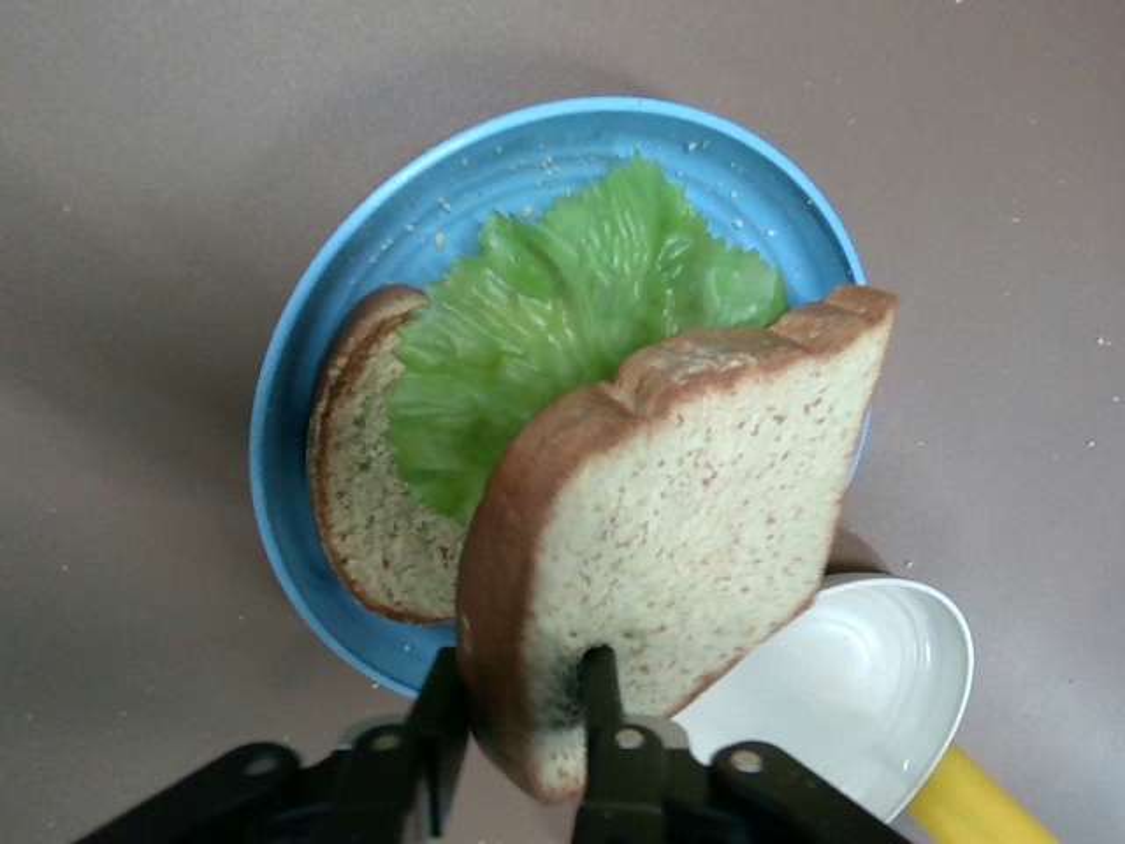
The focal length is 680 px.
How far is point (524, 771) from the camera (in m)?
0.153
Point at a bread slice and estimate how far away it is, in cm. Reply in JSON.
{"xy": [654, 523], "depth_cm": 14.2}
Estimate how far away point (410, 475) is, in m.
0.185
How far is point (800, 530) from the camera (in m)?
0.176
